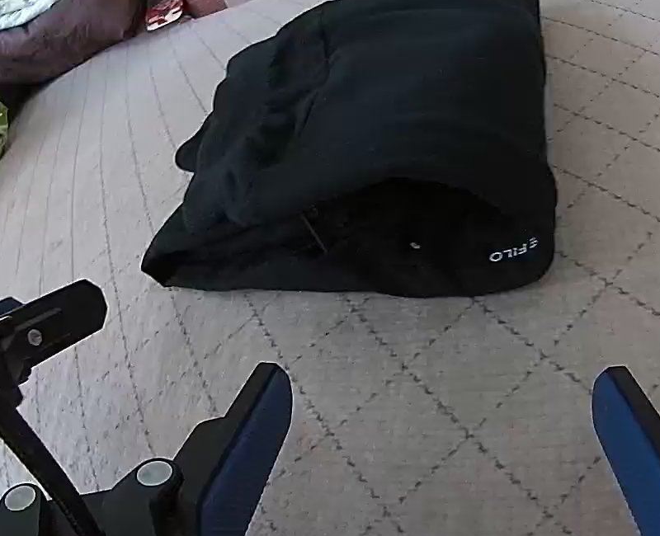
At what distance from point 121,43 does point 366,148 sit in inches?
25.75

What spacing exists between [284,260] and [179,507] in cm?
13.4

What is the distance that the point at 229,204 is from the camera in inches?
7.87

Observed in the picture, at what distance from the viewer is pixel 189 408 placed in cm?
19.4

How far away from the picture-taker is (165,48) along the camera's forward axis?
568 mm

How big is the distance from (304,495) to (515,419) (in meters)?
0.070

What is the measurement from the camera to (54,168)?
18.05 inches

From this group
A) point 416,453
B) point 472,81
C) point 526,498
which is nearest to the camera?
point 526,498

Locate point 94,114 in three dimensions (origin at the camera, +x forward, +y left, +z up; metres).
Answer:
(0.512, 0.271, 0.163)

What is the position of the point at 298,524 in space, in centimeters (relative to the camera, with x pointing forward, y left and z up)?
(14.5, 1.3, -7.9)

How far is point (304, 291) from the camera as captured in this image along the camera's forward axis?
208mm

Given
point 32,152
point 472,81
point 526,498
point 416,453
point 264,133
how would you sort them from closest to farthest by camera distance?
1. point 526,498
2. point 416,453
3. point 472,81
4. point 264,133
5. point 32,152

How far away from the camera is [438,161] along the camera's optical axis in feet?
0.482

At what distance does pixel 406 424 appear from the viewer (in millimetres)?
152

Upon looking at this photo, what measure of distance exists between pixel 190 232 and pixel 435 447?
14.0 cm

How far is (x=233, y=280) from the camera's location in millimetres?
222

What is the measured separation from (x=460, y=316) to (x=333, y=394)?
0.051 meters

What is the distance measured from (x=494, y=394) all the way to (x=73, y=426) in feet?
0.629

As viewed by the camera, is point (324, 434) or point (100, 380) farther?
point (100, 380)

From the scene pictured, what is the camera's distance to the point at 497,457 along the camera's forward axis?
0.436 ft

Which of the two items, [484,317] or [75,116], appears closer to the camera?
[484,317]

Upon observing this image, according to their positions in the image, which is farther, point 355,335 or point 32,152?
point 32,152

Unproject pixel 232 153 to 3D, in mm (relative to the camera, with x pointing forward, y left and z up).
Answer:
(219, 44, 49)
